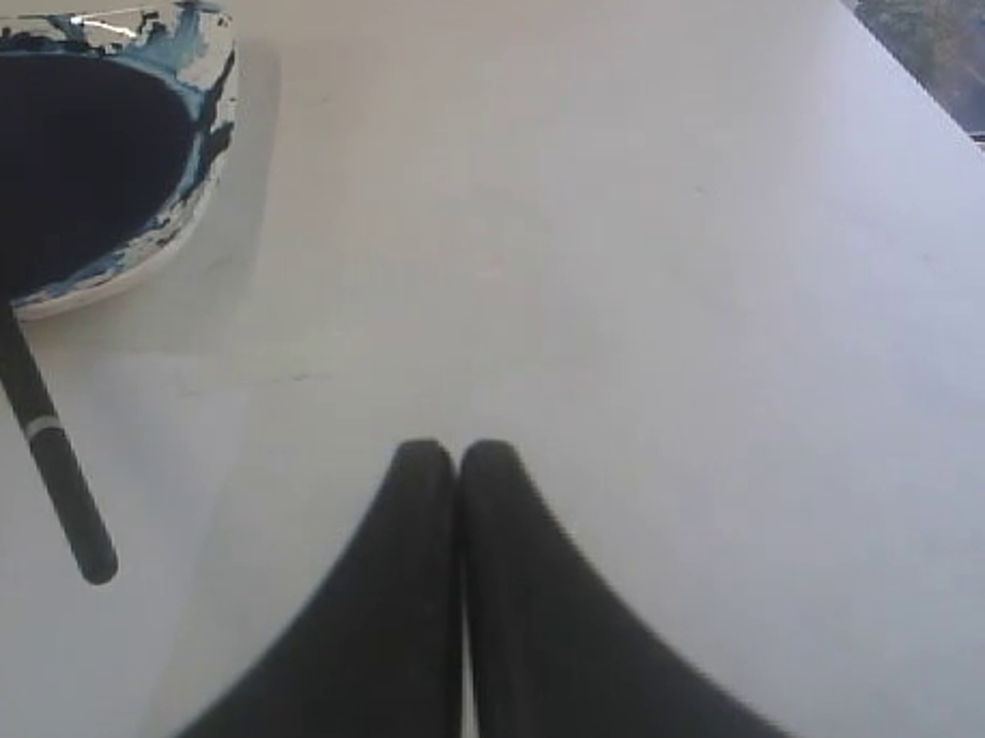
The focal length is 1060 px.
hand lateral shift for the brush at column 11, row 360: left 12cm
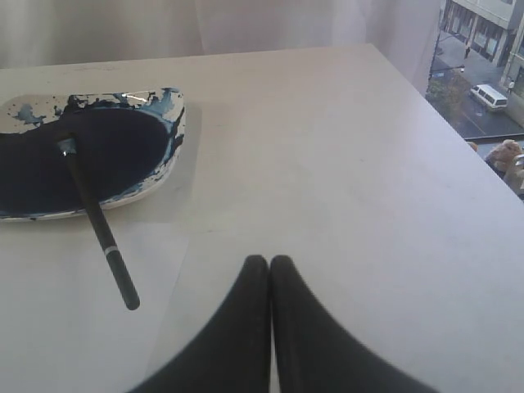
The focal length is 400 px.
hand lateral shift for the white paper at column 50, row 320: left 15cm
